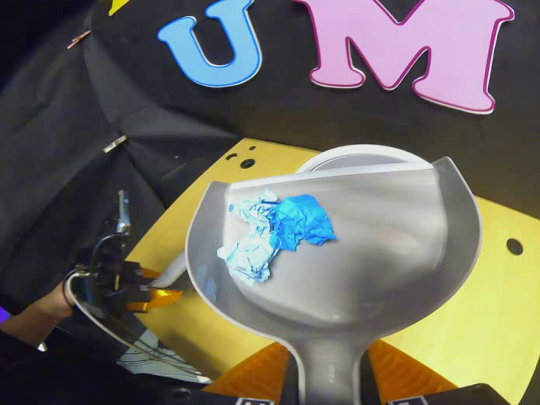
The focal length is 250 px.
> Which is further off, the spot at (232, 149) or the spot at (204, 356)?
The spot at (232, 149) is further.
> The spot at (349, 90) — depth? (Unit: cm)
I'd estimate 44.0 centimetres.
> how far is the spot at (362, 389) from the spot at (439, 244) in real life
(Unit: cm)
They're about 11.6 centimetres apart.
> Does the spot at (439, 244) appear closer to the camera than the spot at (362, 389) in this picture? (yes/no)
No
